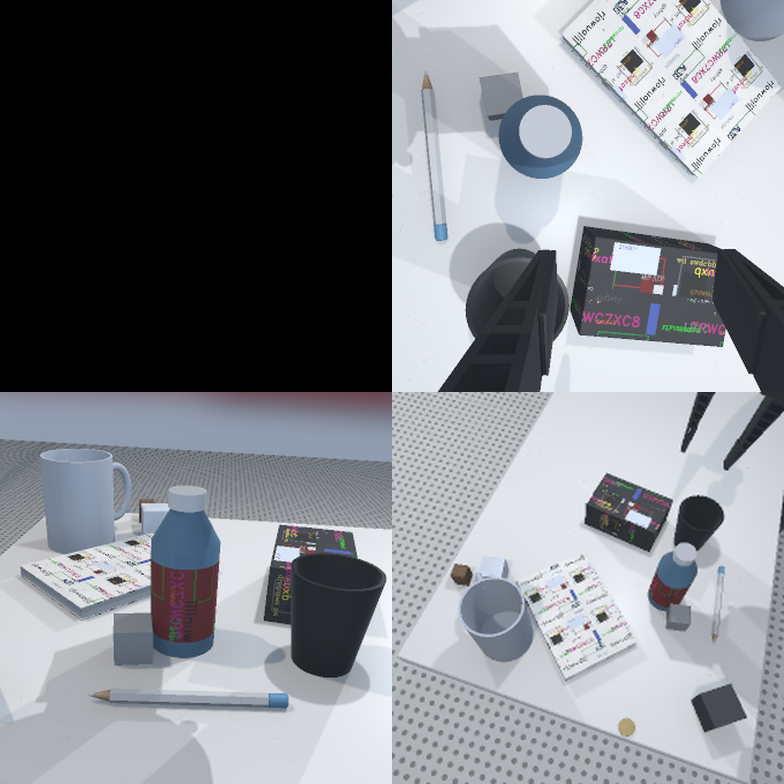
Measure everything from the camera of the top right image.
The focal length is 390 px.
I need to know which of the point at (642, 23) and the bottle located at (540, 136) is farther from the camera. -> The point at (642, 23).
What depth does the camera see the cube located at (500, 93) at in millimeters? Roughly is fine. -> About 316 mm.
What's the distance to the book located at (673, 67) from the camera position in millimeters? Roughly is fine. -> About 358 mm.
Checking: how far is the pencil located at (434, 159) from my camera right now in millimeters? Roughly is fine. -> About 330 mm.
Given 550 mm, is the point at (729, 36) nearer the camera than that? -> Yep.
